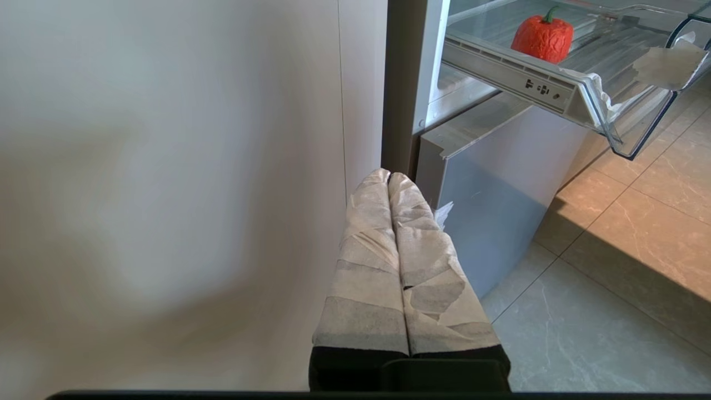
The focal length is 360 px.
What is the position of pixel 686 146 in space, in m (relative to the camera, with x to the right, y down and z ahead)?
(1.574, -0.270, 1.692)

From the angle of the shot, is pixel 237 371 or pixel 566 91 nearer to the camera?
pixel 566 91

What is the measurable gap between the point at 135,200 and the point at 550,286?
50.12 inches

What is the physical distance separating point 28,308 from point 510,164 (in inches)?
26.09

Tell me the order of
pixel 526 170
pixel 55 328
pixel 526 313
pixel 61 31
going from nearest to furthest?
pixel 61 31
pixel 55 328
pixel 526 170
pixel 526 313

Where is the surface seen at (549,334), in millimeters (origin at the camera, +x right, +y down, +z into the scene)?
(597, 402, 1099)

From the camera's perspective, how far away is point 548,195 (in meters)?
0.975

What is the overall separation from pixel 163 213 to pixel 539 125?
1.973 ft

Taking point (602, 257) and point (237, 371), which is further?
point (602, 257)

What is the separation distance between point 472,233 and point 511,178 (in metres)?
0.128

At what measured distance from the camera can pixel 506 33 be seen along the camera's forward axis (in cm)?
60.4

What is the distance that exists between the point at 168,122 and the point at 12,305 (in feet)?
0.627

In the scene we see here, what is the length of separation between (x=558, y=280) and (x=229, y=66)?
1284 mm

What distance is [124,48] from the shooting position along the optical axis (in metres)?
0.239

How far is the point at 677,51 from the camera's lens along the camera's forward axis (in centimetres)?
31.1

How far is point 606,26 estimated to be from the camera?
712mm

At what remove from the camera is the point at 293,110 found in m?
0.359

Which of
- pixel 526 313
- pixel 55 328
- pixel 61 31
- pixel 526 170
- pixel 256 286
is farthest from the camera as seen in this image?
pixel 526 313

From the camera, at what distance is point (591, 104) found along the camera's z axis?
0.387m

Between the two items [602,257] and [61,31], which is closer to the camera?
[61,31]

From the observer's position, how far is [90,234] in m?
0.292

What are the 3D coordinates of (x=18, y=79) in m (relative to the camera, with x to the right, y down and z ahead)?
(-0.203, -0.075, 0.215)

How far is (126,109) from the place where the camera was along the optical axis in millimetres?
260
